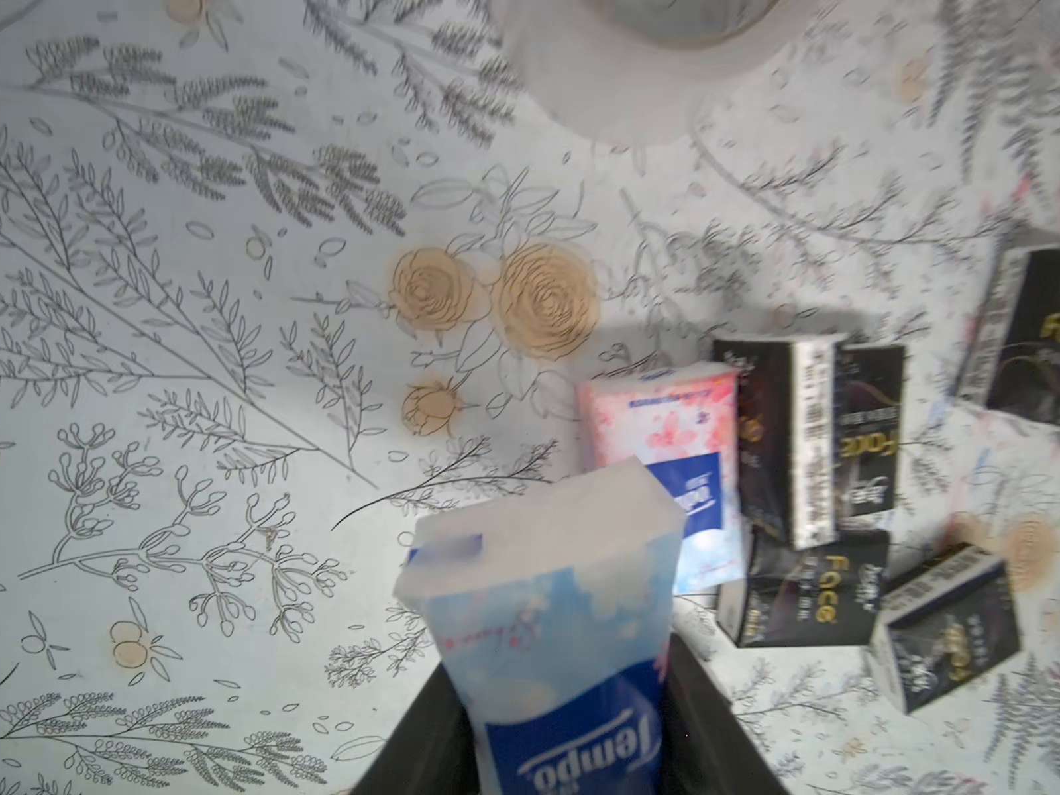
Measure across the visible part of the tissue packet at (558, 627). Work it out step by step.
True span: about 3.9 cm
Edge pixels: (426, 627), (670, 627)
Span in the image = 670 - 426 = 244 px
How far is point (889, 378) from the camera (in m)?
0.166
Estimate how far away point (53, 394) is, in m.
0.144
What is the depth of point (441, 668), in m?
0.076
